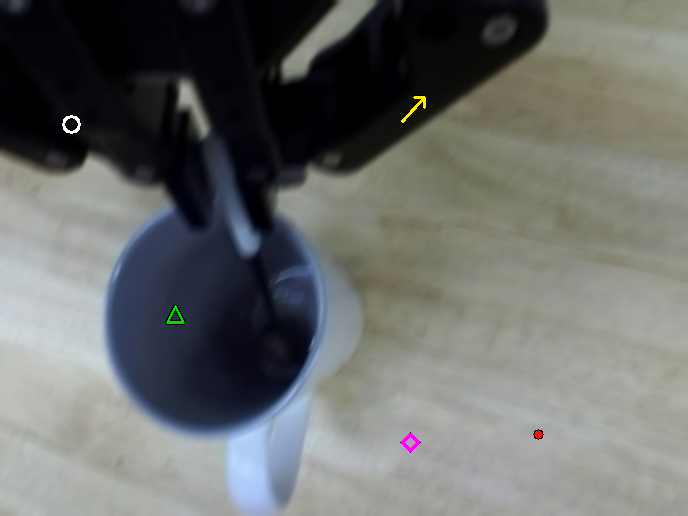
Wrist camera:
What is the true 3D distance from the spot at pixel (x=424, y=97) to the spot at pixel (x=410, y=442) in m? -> 0.228 m.
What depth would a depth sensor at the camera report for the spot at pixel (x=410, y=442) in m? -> 0.286 m.
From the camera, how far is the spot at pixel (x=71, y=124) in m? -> 0.098 m.
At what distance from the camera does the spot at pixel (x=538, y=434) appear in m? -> 0.274 m.
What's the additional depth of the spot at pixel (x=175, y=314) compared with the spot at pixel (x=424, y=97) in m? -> 0.129 m.
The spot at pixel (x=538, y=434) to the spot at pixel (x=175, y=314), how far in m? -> 0.191 m.
